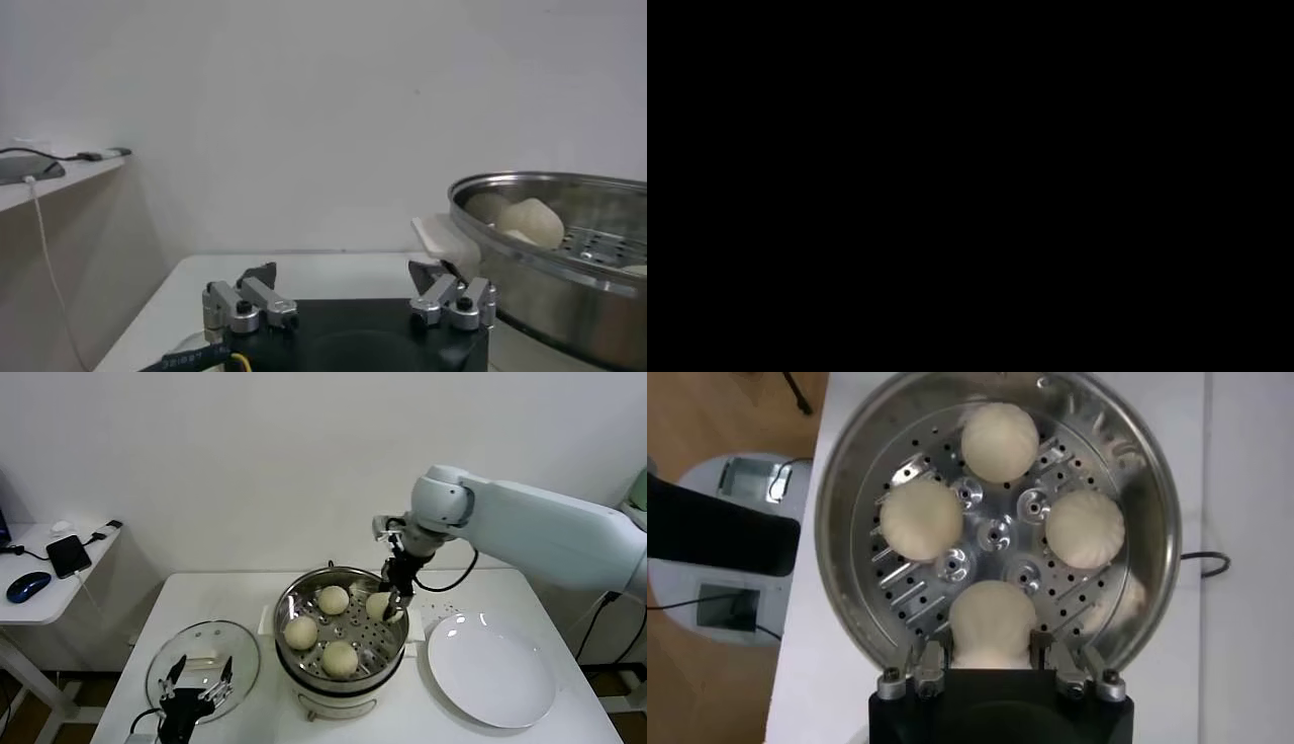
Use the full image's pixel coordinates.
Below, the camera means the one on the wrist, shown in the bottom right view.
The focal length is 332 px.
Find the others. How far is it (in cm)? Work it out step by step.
Location: (922, 519)
Opposite edges: (921, 478), (921, 561)
Size in the image = 561 - 478 = 83 px
Actual size ≈ 7.4 cm
Depth = focal length * actual size / size in the image = 332 * 7.4 / 83 = 29.6 cm
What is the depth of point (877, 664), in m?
0.252
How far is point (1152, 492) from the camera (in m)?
0.285
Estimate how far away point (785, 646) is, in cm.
44.9
